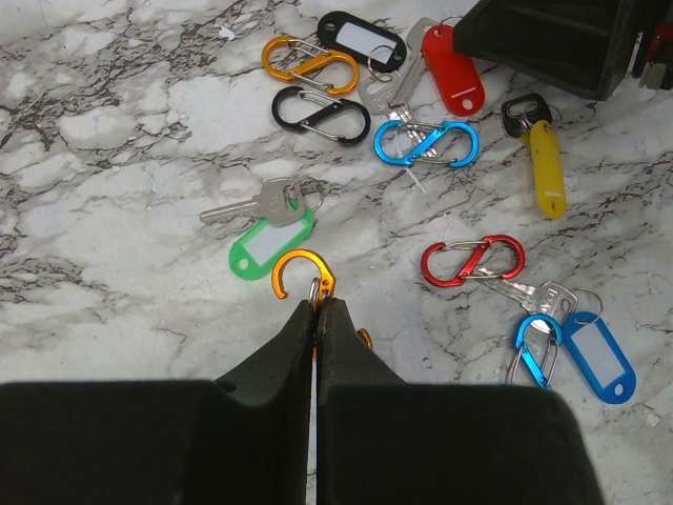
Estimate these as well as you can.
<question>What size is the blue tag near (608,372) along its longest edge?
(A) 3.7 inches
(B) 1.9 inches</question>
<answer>(B) 1.9 inches</answer>
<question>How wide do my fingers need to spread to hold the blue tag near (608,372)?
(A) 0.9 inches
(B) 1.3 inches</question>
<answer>(A) 0.9 inches</answer>
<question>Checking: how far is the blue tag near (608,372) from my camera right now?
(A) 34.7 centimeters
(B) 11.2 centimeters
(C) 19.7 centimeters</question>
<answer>(C) 19.7 centimeters</answer>
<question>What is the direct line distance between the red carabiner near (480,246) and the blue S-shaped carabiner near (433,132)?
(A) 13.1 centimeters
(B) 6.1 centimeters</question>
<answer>(B) 6.1 centimeters</answer>
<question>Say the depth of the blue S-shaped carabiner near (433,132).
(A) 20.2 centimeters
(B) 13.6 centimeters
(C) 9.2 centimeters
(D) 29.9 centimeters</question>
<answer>(A) 20.2 centimeters</answer>
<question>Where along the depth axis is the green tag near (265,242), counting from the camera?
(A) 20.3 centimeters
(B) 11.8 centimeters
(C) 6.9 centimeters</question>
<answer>(A) 20.3 centimeters</answer>
